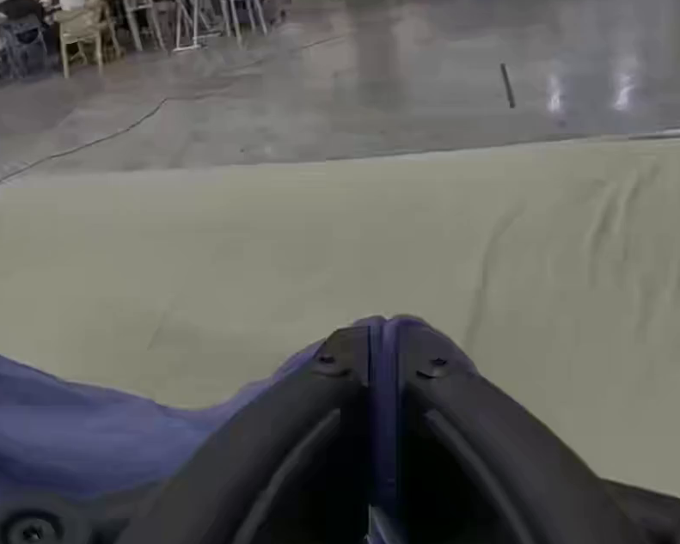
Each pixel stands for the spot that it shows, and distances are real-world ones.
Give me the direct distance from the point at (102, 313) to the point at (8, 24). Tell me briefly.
Close to 582.4 cm.
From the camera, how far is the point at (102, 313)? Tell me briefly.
73.5 cm.
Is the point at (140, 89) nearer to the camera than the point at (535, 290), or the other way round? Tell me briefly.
Going with the point at (535, 290).
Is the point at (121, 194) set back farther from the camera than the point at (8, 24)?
no
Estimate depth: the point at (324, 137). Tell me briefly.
228.1 cm, roughly.
